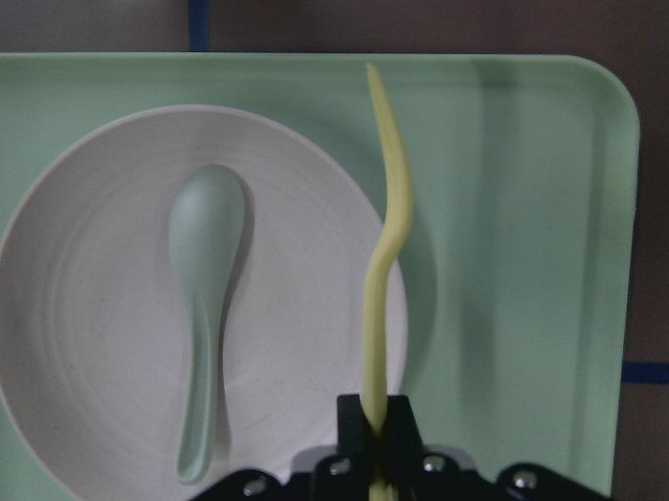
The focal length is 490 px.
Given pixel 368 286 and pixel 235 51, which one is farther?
pixel 235 51

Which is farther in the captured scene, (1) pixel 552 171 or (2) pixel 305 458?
(1) pixel 552 171

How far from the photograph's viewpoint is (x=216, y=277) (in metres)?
0.227

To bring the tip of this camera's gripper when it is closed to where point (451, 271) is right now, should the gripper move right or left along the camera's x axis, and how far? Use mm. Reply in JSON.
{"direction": "right", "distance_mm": 42}

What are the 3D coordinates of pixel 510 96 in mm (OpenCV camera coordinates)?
(81, -72, 223)

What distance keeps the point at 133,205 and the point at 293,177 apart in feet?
0.269

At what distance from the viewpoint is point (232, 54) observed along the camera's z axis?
0.782 feet

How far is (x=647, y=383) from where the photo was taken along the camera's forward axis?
216mm

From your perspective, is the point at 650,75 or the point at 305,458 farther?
the point at 650,75

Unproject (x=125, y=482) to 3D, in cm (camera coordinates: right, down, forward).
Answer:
(-10.1, 11.2, 23.3)

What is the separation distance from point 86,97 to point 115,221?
6.9 cm

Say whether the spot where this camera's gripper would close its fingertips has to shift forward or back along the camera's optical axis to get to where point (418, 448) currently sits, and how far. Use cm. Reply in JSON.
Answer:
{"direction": "back", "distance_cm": 3.9}

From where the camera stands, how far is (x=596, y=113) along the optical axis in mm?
217

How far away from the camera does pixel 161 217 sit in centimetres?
24.0

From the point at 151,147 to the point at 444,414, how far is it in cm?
18.8

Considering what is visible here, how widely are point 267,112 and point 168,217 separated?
0.071m

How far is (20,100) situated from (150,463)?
0.657 ft

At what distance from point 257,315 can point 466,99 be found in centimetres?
14.3

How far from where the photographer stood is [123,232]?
0.796ft

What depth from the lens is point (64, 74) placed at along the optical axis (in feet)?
0.827

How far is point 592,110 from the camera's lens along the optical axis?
0.715 feet

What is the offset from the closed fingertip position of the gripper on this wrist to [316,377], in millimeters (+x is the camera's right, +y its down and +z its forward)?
(-22, 2, 72)

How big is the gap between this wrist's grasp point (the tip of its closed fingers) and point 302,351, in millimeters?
79

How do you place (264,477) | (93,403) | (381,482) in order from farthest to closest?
(93,403)
(381,482)
(264,477)

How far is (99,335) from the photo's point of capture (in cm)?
24.6

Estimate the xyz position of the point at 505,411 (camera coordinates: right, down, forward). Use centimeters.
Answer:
(7.9, 7.4, 22.5)

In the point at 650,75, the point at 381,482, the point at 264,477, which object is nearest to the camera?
the point at 264,477
